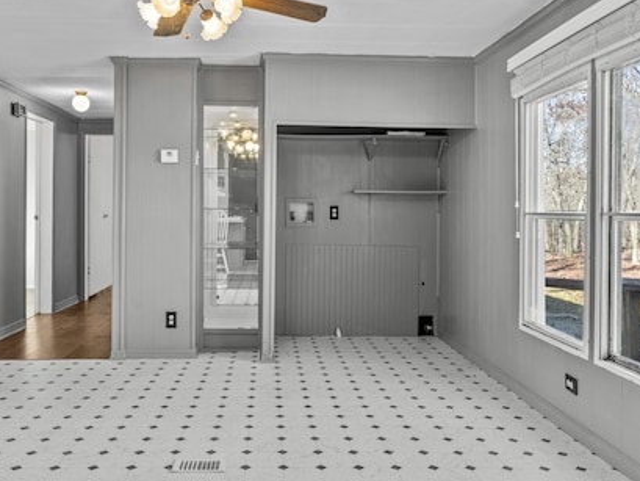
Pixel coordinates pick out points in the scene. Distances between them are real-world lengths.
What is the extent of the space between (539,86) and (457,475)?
2.52m

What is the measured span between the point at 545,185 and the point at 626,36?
4.31ft

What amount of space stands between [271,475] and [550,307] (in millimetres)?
2229

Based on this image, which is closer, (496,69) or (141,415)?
(141,415)

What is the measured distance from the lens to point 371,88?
5252 millimetres

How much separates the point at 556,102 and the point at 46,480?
146 inches

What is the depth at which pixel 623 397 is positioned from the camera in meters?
3.16

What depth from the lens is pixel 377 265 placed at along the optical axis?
631 centimetres

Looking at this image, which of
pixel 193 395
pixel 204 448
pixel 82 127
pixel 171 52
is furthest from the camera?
pixel 82 127

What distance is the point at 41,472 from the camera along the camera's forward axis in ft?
9.83

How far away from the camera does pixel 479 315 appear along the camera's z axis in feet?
17.0

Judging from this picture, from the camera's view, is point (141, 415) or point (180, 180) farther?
point (180, 180)

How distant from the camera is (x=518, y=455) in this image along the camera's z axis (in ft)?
10.9

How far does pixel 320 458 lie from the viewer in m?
3.24

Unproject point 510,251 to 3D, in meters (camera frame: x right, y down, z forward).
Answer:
(1.42, 0.08, 4.53)

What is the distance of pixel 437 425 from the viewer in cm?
377

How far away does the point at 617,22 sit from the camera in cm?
310

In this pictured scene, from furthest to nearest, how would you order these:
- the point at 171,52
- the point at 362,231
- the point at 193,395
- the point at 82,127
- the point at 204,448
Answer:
the point at 82,127 > the point at 362,231 > the point at 171,52 > the point at 193,395 > the point at 204,448

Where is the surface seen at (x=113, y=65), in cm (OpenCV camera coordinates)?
(-188, -159, 541)

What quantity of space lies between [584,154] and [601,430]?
1576 millimetres

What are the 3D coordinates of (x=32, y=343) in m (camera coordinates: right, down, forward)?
(-2.87, 1.03, 5.91)

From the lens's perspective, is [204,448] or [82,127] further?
[82,127]

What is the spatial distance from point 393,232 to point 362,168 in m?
0.74
